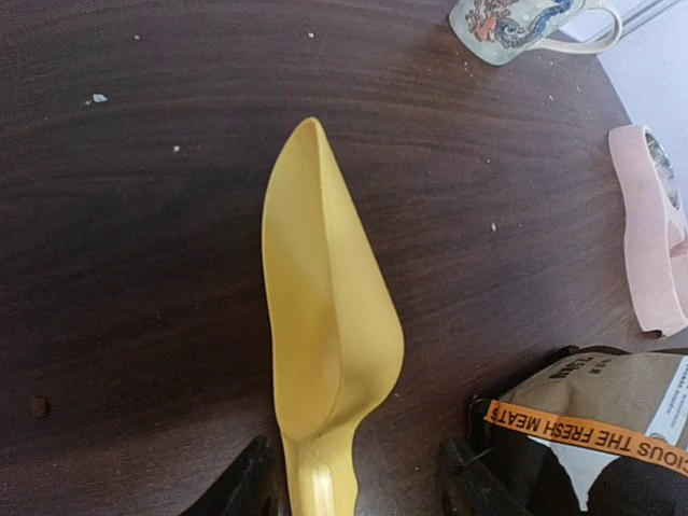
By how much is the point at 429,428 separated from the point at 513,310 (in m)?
0.099

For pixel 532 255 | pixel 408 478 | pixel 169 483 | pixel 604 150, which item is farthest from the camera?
pixel 604 150

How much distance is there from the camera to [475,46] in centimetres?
27.6

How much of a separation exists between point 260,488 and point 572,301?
276 mm

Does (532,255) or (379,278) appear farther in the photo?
(532,255)

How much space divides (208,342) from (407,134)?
0.169 m

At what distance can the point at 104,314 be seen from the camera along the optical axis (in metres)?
0.129

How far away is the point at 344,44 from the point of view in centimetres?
22.0

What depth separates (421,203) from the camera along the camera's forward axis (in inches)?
8.27

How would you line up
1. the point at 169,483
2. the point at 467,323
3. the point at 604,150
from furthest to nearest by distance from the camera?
1. the point at 604,150
2. the point at 467,323
3. the point at 169,483

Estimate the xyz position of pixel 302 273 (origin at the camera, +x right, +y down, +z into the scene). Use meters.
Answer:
(-0.013, 0.005, 0.114)

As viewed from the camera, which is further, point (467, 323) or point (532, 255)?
point (532, 255)

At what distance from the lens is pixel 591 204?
1.019ft

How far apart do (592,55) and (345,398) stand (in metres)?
0.728

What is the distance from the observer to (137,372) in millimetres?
129

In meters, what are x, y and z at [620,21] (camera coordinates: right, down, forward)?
(0.244, -0.214, 0.209)

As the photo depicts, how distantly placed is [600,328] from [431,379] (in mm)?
204

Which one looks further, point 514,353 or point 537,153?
point 537,153

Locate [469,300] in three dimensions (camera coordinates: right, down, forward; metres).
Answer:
(0.076, 0.025, 0.208)

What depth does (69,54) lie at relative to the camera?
14.2 centimetres

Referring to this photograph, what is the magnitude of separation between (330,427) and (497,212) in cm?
19.2

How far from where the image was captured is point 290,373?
0.125 meters

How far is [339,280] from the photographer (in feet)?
0.347
